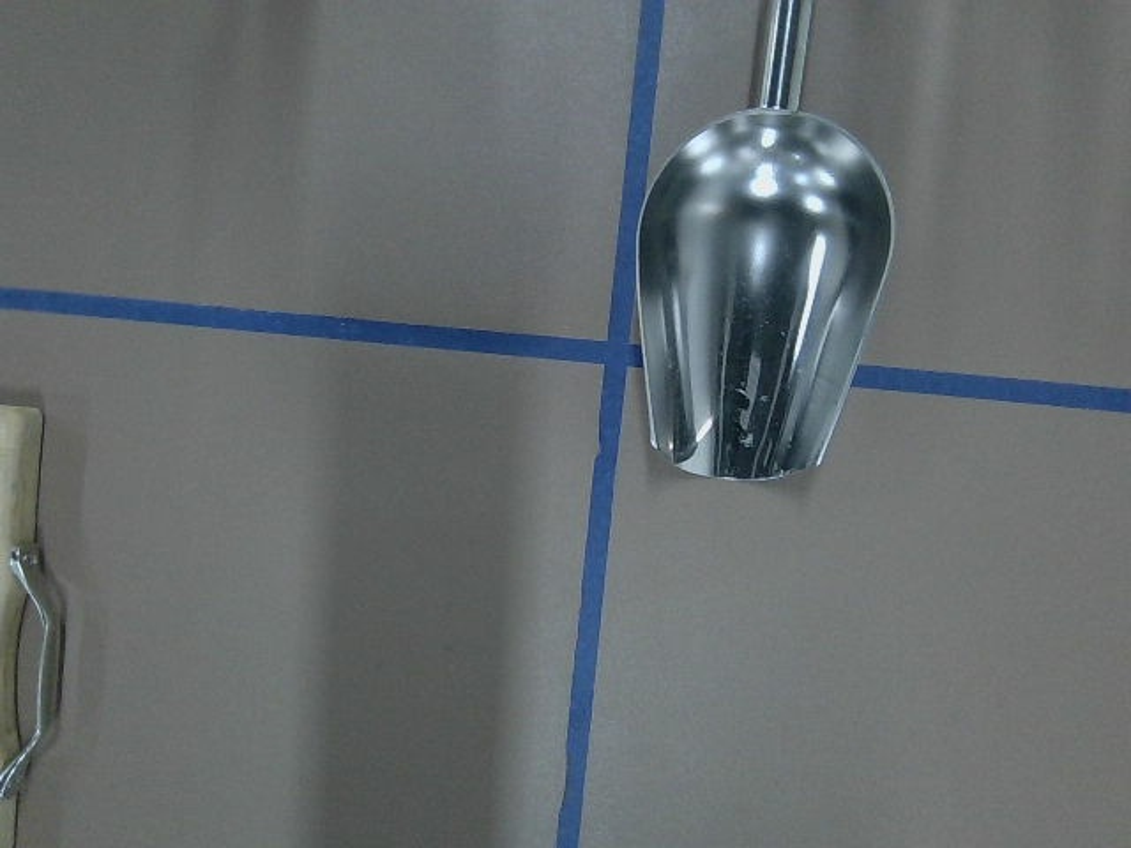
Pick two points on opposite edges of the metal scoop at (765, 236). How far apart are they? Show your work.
Real size ≈ 16.4 cm
Edge pixels: (765, 50), (765, 477)
Apparent size = 477 - 50 = 427 px
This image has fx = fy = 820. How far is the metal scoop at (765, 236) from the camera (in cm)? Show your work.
Depth = focal length · real size / apparent size = 820 · 16.4 / 427 = 31.5 cm
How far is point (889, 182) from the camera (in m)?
0.344
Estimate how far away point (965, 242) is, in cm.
34.3
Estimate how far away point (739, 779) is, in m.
0.358
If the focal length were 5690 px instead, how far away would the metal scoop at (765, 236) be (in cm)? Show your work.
Depth = focal length · real size / apparent size = 5690 · 16.4 / 427 = 218.5 cm
